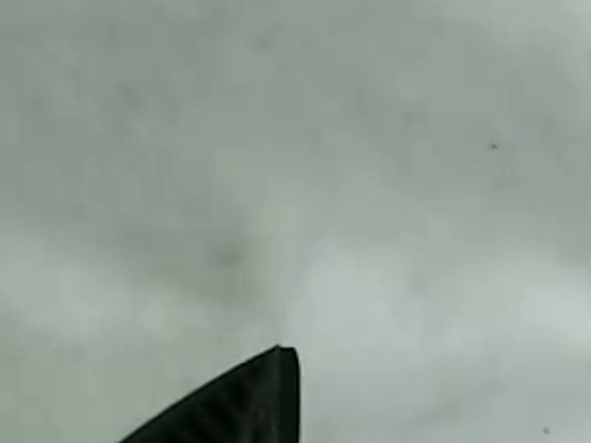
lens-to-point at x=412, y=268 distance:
5.2 inches
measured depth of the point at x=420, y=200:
5.0 inches
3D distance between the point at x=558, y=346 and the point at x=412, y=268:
1.0 inches
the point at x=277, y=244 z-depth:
5.2 inches
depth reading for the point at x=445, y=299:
5.2 inches
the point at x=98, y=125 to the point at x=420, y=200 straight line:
1.9 inches
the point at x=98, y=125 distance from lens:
5.1 inches
